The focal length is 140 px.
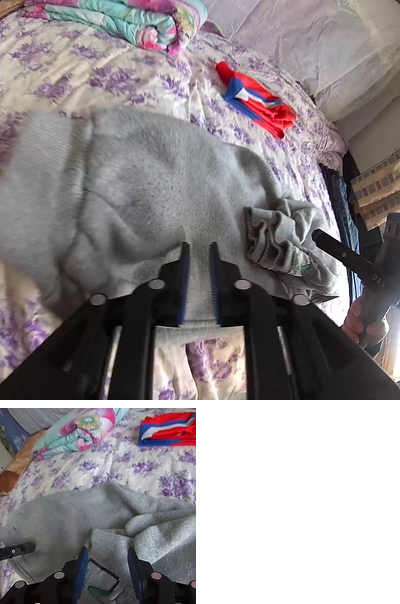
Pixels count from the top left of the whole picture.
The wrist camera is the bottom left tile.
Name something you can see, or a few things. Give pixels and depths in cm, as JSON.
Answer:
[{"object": "rolled floral quilt", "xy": [83, 425], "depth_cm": 38.5}, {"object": "ribbed cuff", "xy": [109, 544], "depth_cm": 15.2}, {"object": "label", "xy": [103, 579], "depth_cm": 12.2}, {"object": "pants", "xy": [184, 533], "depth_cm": 11.4}]

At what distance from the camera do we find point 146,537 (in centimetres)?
13.0

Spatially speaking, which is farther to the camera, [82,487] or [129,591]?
[82,487]

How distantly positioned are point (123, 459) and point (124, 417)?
1.180 feet

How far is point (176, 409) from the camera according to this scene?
370 mm

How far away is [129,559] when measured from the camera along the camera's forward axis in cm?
10.4

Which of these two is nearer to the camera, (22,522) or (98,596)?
(98,596)

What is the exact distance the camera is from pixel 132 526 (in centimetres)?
16.0

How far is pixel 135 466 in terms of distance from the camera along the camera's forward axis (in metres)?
0.290

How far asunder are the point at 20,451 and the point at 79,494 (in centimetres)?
76.2

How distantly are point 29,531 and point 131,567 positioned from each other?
0.702ft

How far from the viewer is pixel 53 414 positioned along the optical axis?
0.779 m

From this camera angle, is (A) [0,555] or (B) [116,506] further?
(B) [116,506]

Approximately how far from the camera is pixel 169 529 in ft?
0.406

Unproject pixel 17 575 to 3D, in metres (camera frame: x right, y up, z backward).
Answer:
(-0.181, -0.146, -0.227)

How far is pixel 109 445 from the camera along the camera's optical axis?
15.57 inches

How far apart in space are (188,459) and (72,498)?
255mm

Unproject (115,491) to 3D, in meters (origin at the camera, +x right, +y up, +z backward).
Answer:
(0.030, 0.026, -0.231)
